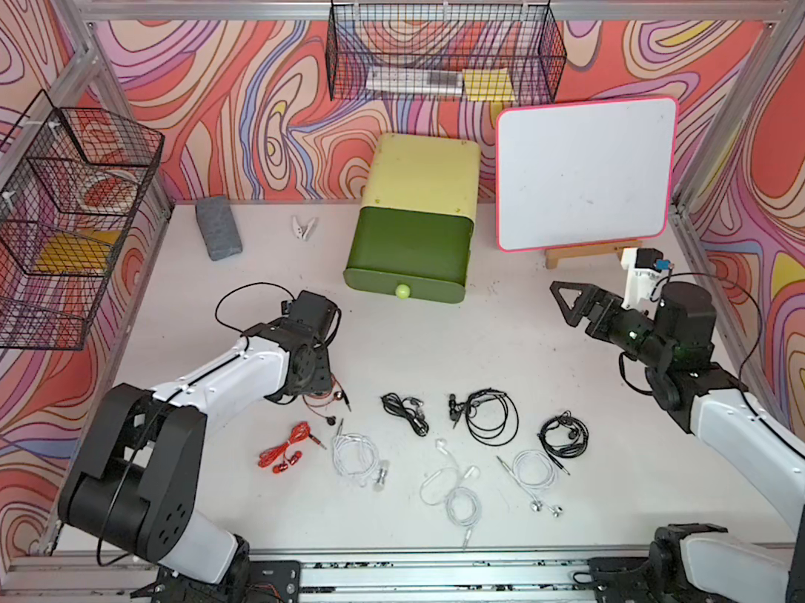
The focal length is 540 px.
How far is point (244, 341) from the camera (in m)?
0.633
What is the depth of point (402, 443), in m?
0.885
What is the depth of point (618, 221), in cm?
108.2
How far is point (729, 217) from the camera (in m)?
1.101
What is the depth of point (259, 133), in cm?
112.6
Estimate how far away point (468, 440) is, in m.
0.888
